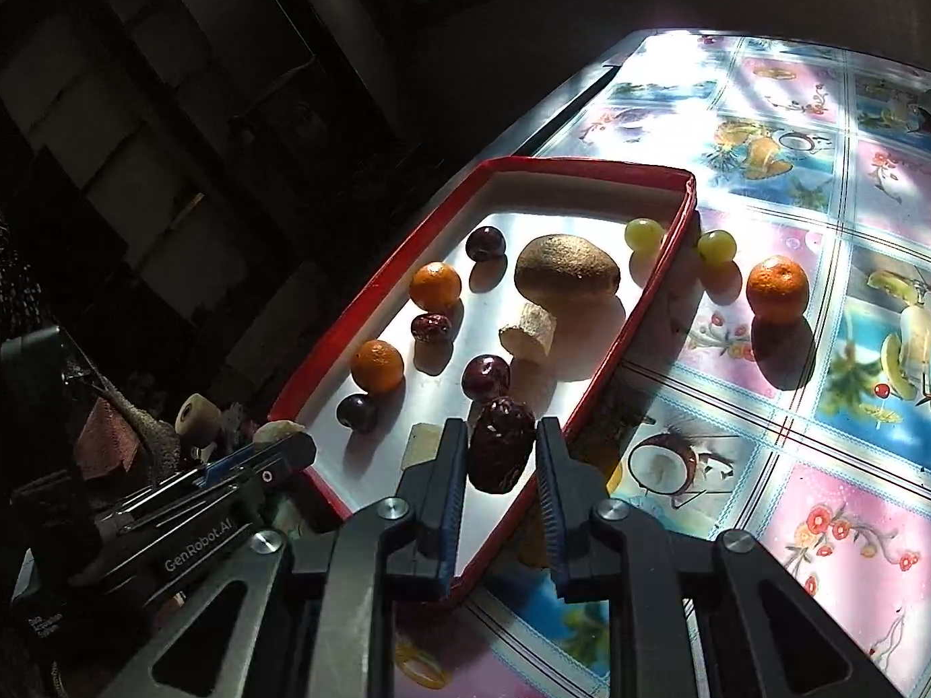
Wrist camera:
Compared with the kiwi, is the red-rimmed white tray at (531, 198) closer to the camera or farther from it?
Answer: farther
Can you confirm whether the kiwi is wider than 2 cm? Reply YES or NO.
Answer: YES.
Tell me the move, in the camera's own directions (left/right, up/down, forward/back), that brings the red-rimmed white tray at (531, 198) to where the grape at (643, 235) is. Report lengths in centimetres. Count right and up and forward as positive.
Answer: (+6.2, -5.3, -10.2)
